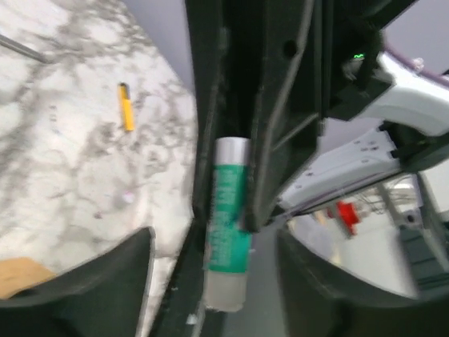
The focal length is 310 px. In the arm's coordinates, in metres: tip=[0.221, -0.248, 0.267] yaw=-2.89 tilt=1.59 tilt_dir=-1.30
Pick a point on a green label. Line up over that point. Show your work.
Green label: at (228, 242)
Going straight down, the gripper lands at: (214, 235)
Offset right in the picture: about -0.007 m (measured in the arm's xy plane; from this camera angle, the point appears right of the landing spot)
Offset up in the picture: about -0.014 m
Picture right, in the arm's axes = (cos(yaw), sin(yaw)) = (cos(-2.89), sin(-2.89)) = (-0.969, -0.249)
Picture up, in the arm's axes = (-sin(yaw), cos(yaw)) = (0.249, -0.969)
Move = offset right * picture right + offset up * picture up = -0.007 * (-0.969, -0.249) + (-0.014) * (0.249, -0.969) = (0.003, 0.015) m
New position = tip + move = (0.221, -0.248) + (0.003, 0.015) = (0.224, -0.233) m
Length of the move = sqrt(0.003^2 + 0.015^2) = 0.015 m
Lined up before the move (within 0.02 m)? 0.015 < 0.02, so yes
